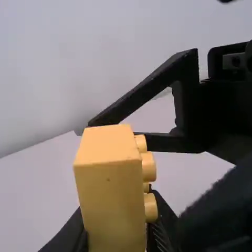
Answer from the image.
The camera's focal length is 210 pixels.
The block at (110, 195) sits 1.5 inches from the gripper's fingertips.
